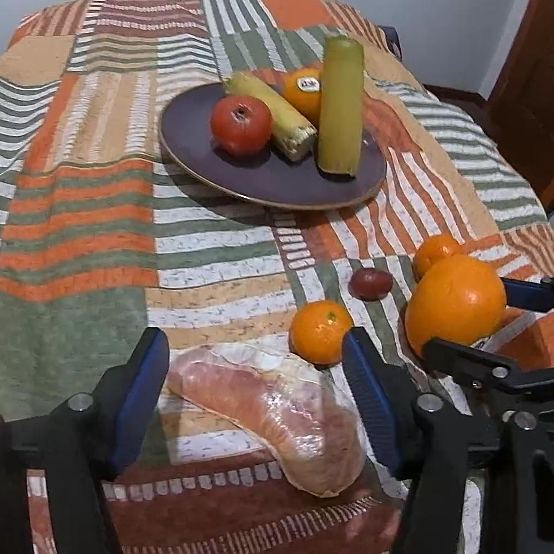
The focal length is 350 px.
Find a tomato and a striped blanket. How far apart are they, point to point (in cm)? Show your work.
Tomato: at (242, 119), depth: about 23.9 cm
Striped blanket: at (16, 244), depth: about 19.5 cm
Offset across the image: about 17.8 cm
Depth offset = 23.9 - 19.5 = 4.4 cm
Distance = sqrt(offset across the image^2 + depth offset^2) = sqrt(17.8^2 + 4.4^2) = 18.3 cm
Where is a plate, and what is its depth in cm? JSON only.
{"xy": [263, 177], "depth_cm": 25.8}
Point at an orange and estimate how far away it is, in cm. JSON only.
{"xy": [458, 303], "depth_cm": 15.8}
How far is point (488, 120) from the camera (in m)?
1.723
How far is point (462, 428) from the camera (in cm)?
6.2
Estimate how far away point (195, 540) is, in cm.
10.1
